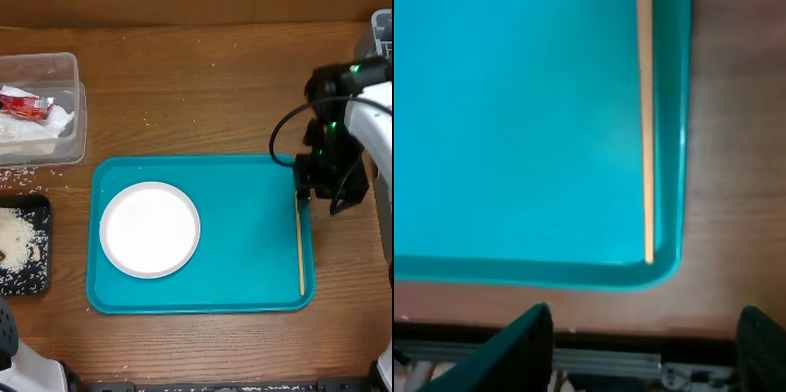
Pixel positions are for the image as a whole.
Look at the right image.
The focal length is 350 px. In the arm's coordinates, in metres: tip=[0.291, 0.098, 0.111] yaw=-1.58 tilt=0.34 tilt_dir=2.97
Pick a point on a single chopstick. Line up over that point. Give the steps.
Single chopstick: at (645, 131)
Spot straight below the gripper: (657, 106)
Gap right in the picture ≈ -0.006 m
Gap up in the picture ≈ -0.015 m
Picture right, in the arm's axes = (cos(yaw), sin(yaw)) = (cos(-1.58), sin(-1.58)) = (-0.009, -1.000)
Picture up, in the arm's axes = (-sin(yaw), cos(yaw)) = (1.000, -0.009)
Move = gap right * picture right + gap up * picture up = -0.006 * (-0.009, -1.000) + (-0.015) * (1.000, -0.009) = (-0.015, 0.006) m
Target = tip + move = (0.291, 0.098) + (-0.015, 0.006) = (0.276, 0.104) m
Distance to move = sqrt((-0.015)^2 + 0.006^2) = 0.016 m
Lined up before moving (within 0.02 m)? 0.016 < 0.02, so yes
